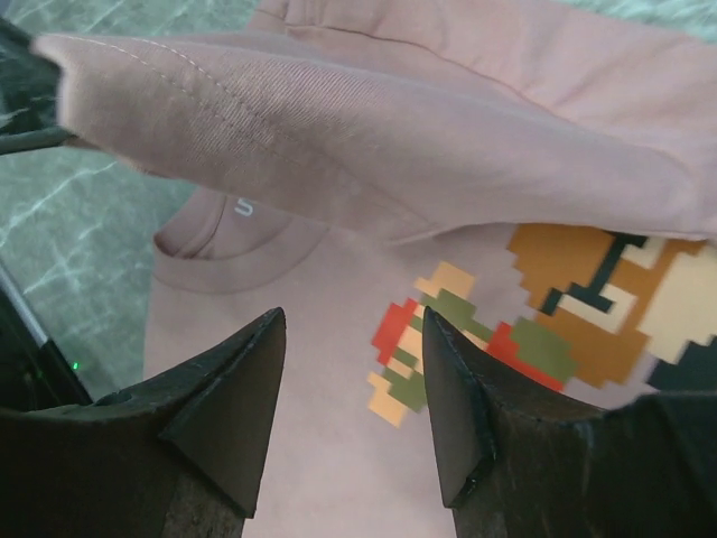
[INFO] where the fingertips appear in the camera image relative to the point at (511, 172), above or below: below
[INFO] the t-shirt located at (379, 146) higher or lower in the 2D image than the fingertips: higher
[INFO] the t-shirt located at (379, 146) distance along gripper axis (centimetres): 2.3
